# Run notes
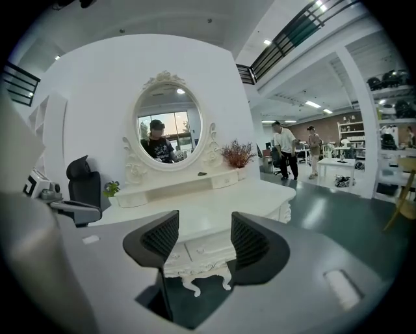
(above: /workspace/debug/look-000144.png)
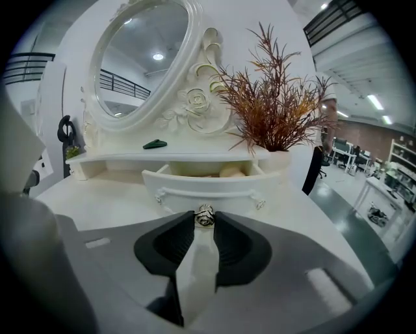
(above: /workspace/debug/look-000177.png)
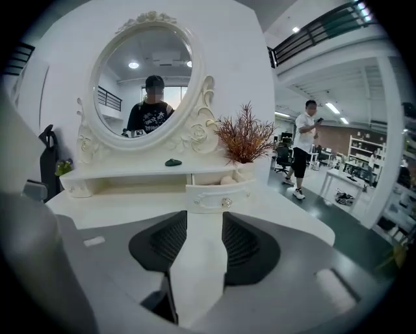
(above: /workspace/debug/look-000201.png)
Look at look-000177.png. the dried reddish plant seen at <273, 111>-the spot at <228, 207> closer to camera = the spot at <228, 207>
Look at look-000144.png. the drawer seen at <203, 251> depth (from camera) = 10.3 in
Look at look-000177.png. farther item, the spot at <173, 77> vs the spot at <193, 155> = the spot at <173, 77>
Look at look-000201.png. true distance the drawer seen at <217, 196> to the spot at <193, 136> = 9.2 in
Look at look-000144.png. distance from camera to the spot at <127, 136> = 19.6 in
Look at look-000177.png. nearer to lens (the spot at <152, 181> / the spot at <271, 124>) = the spot at <152, 181>
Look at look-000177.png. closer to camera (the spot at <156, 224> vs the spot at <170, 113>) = the spot at <156, 224>
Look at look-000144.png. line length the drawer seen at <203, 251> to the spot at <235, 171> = 17.1 in
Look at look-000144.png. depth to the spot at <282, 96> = 95.6 in
